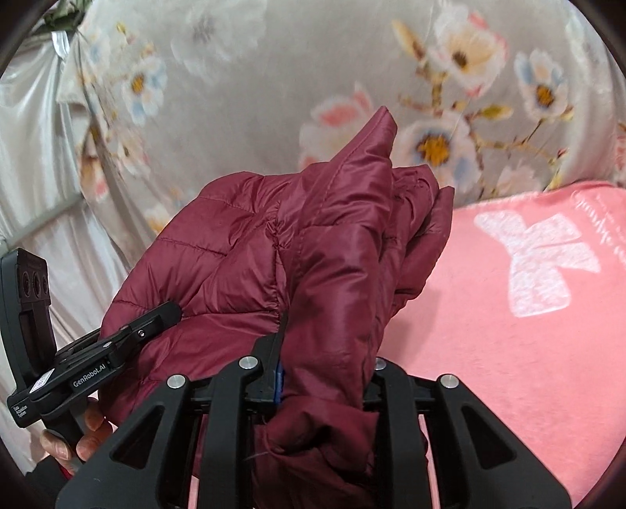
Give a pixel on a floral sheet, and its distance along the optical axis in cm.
x=274, y=78, 32.3 centimetres
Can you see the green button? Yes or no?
no
